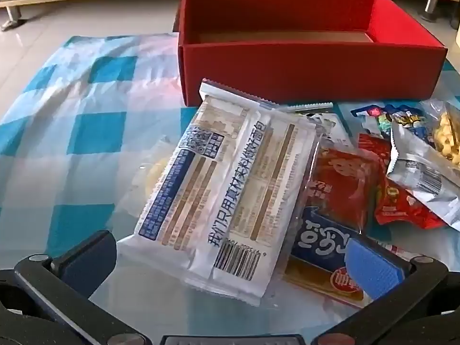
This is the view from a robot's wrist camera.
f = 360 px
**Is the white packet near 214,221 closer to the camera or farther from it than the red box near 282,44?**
closer

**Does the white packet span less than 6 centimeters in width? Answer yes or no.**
no

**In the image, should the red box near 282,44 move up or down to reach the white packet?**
down

